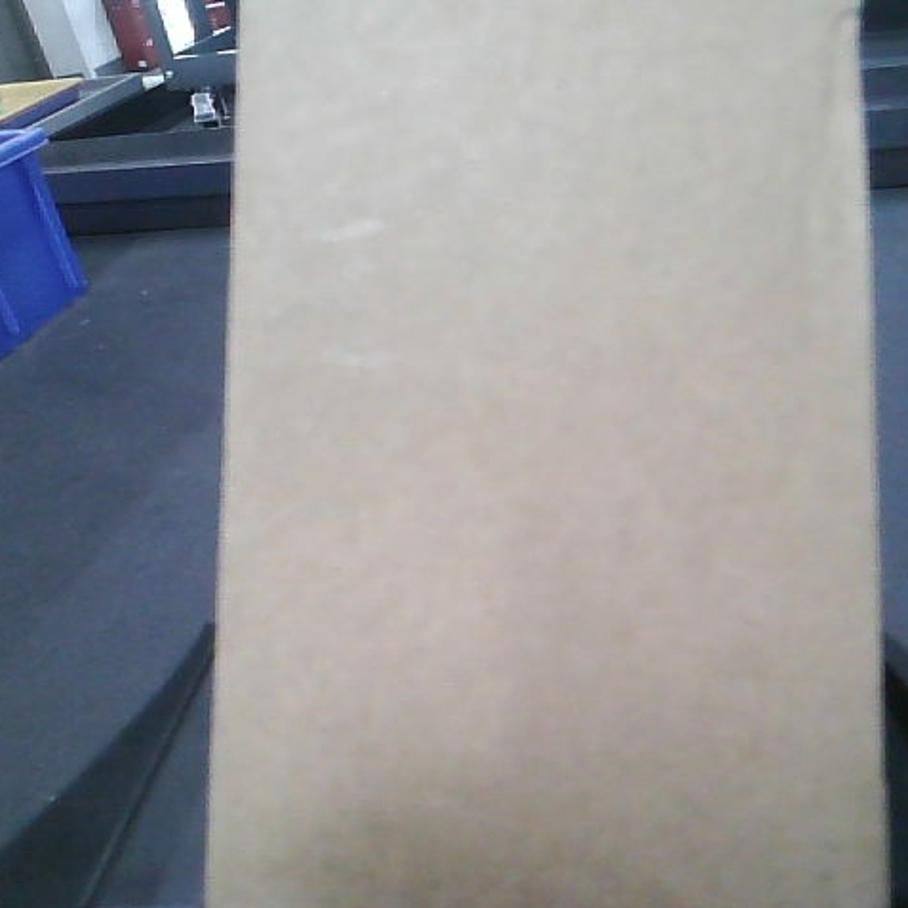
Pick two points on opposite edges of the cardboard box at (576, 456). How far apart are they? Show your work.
Real size ≈ 5.5 cm
Endpoints: (225, 456), (876, 456)
Apparent size = 876 − 225 = 651 px
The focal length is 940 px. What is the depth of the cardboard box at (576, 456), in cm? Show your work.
Depth = focal length × real size / apparent size = 940 × 5.5 / 651 = 7.9 cm
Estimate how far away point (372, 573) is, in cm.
8.1
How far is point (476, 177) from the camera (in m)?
0.082
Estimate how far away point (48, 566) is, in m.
0.648
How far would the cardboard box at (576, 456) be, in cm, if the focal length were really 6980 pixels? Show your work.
Depth = focal length × real size / apparent size = 6980 × 5.5 / 651 = 59.0 cm
